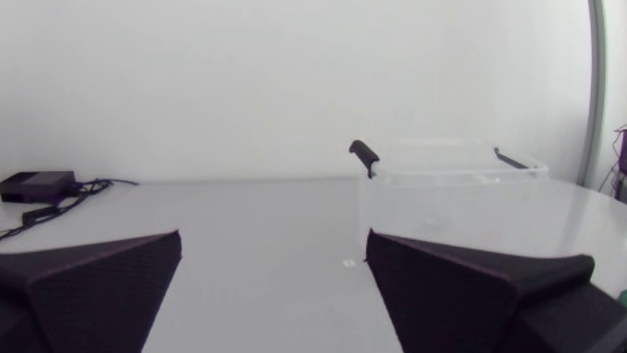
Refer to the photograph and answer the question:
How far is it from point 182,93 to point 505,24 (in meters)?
1.01

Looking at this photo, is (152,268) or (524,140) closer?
(152,268)

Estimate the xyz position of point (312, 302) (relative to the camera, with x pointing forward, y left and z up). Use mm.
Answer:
(377, -3, -165)

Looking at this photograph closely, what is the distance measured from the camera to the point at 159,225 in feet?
1.76

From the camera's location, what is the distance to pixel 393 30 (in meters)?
0.72

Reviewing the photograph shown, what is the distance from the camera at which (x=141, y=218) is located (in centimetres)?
55.6

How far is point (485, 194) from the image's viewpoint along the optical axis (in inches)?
13.67

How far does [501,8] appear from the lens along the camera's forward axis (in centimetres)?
74.9

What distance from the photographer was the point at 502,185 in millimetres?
338

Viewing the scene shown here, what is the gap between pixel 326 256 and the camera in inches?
18.89

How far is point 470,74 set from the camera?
2.640 feet

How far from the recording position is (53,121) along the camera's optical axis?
624mm

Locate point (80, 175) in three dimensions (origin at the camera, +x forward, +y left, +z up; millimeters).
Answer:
(692, 667, -7)

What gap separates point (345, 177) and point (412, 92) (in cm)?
30.1

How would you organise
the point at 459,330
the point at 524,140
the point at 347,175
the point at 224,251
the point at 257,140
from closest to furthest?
the point at 459,330, the point at 224,251, the point at 257,140, the point at 347,175, the point at 524,140

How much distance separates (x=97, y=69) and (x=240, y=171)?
0.48m

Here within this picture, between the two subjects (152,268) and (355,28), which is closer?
(152,268)

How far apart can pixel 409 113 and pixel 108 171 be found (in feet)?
2.81

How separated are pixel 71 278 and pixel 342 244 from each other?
1.609ft

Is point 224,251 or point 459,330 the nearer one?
point 459,330

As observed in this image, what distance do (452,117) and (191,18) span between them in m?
0.77

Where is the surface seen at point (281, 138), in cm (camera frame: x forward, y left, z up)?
(76.9, 8.0, 9.8)

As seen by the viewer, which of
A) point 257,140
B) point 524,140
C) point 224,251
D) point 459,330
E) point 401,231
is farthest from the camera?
point 524,140
